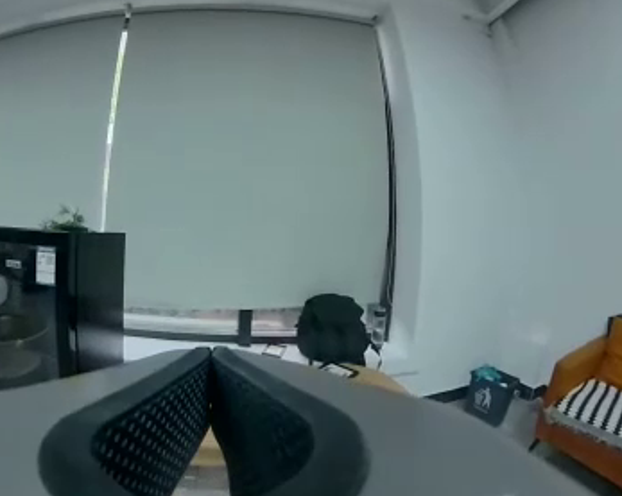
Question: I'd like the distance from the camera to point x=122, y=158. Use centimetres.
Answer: approx. 118.6 centimetres

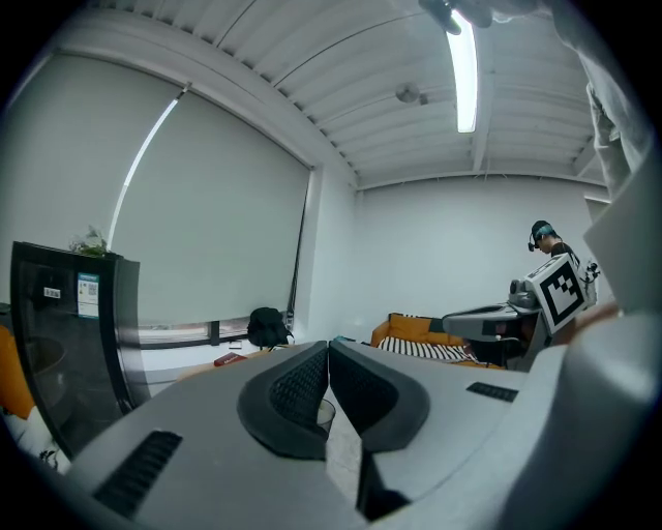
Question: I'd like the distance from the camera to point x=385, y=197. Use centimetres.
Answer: approx. 243.0 centimetres

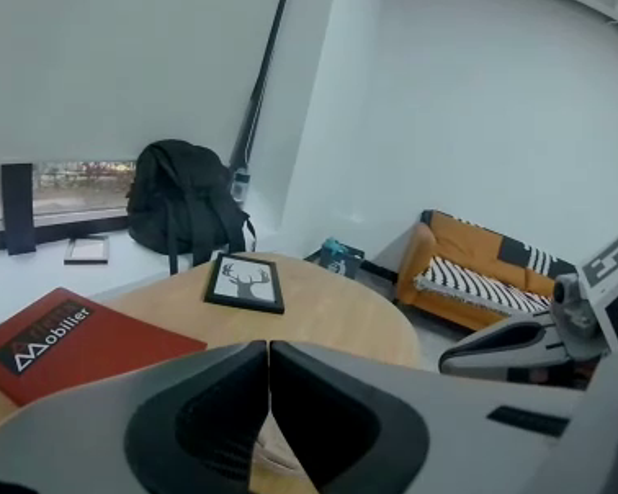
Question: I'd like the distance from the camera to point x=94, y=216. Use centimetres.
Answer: approx. 56.5 centimetres

